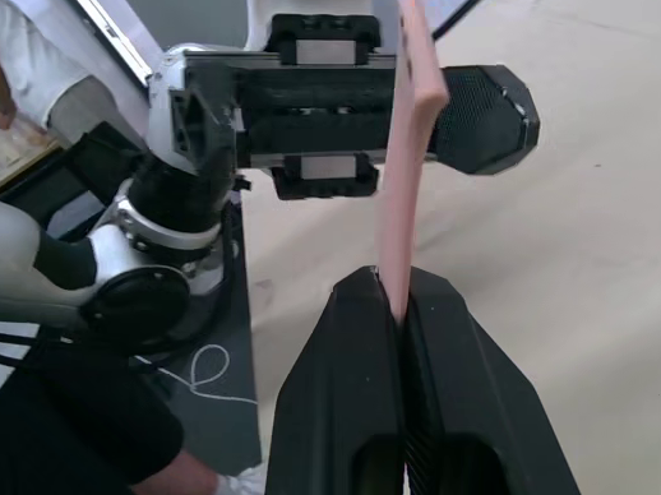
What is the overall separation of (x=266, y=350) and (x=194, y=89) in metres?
0.256

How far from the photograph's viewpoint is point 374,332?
68 millimetres

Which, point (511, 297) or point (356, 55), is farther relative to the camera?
point (511, 297)

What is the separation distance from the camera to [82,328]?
0.308 meters

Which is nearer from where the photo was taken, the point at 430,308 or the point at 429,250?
the point at 430,308

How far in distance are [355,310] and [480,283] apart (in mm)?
242

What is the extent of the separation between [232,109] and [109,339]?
23.4 centimetres

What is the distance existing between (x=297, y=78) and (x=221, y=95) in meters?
0.027

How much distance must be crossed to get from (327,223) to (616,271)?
0.761ft

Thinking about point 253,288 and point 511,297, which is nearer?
point 511,297

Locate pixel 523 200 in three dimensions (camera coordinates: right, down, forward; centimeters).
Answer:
(12.7, -3.1, 32.8)

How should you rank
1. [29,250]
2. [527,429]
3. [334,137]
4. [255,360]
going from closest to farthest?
[527,429], [334,137], [29,250], [255,360]

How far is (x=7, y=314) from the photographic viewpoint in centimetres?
27.8

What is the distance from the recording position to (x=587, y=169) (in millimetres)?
319

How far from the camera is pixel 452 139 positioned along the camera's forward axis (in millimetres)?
153

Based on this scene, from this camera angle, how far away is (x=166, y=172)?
10.72 inches

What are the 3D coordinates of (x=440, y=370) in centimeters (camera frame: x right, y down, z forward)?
(1.4, 1.6, 6.4)

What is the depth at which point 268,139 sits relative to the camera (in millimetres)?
147

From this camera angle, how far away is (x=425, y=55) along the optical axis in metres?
0.063

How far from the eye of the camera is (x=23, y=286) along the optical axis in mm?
273

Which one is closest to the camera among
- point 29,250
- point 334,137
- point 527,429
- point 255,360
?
point 527,429

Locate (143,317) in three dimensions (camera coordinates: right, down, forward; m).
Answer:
(-0.115, 0.043, 0.313)
